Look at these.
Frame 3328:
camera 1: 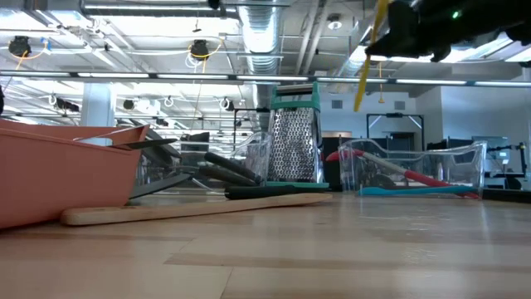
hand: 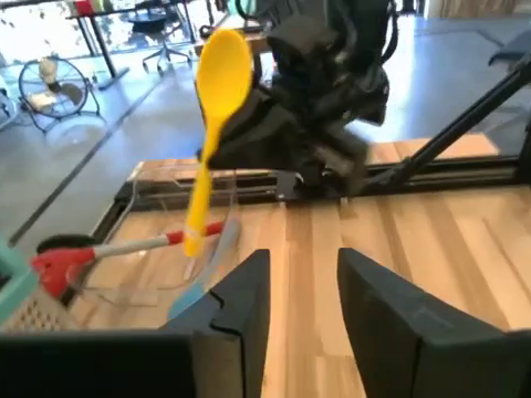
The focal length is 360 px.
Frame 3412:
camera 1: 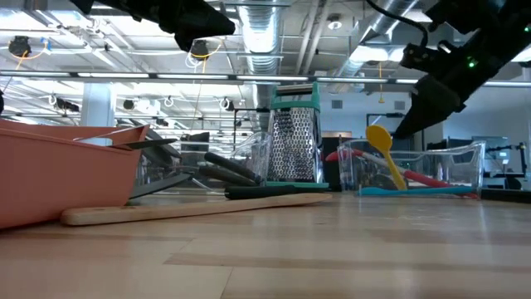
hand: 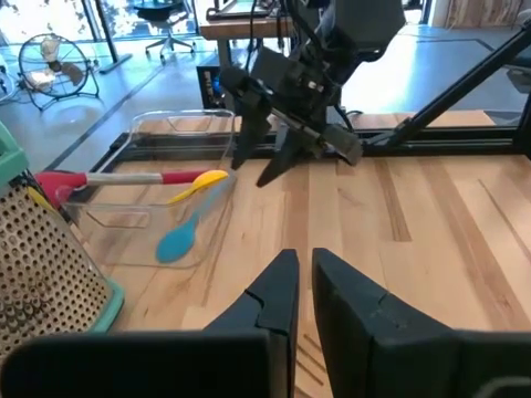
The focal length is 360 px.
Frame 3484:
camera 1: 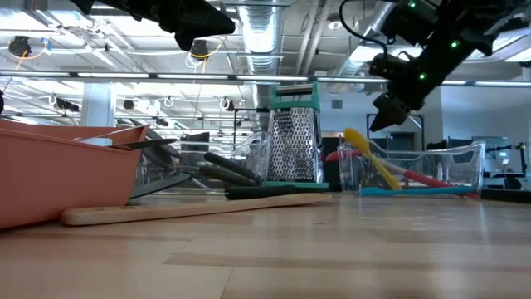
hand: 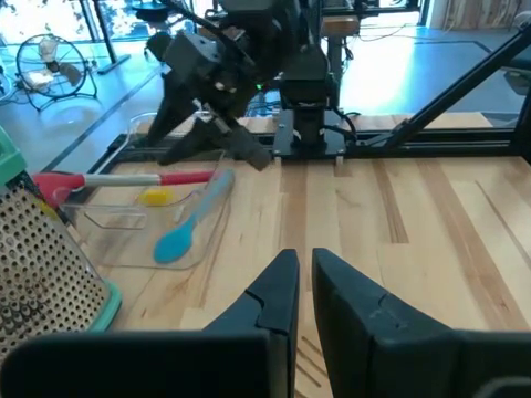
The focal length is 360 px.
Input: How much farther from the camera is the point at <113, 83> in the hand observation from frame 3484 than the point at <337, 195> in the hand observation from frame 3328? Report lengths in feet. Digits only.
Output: 10.7
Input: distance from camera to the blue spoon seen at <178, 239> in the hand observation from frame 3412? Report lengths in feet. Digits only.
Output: 1.5
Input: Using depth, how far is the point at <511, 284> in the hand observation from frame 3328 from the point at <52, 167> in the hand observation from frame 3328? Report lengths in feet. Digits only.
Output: 10.2
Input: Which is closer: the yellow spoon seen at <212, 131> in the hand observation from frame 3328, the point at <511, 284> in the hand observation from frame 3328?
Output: yellow spoon seen at <212, 131> in the hand observation from frame 3328
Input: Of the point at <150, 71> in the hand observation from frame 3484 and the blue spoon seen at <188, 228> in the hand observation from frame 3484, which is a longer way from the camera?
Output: point at <150, 71> in the hand observation from frame 3484
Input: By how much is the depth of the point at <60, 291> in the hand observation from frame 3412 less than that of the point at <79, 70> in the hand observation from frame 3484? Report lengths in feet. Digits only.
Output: 10.3
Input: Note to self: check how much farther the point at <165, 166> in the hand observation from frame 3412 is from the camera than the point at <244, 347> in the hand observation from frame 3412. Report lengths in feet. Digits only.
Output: 2.0
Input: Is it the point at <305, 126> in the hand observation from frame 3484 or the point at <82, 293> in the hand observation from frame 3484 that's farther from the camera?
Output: point at <305, 126> in the hand observation from frame 3484
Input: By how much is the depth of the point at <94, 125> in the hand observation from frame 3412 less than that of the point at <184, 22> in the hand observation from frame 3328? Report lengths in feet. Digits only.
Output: 3.7
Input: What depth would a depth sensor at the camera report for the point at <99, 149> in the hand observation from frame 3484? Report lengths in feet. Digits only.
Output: 8.7
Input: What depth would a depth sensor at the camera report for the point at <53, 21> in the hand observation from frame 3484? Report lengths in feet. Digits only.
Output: 13.6
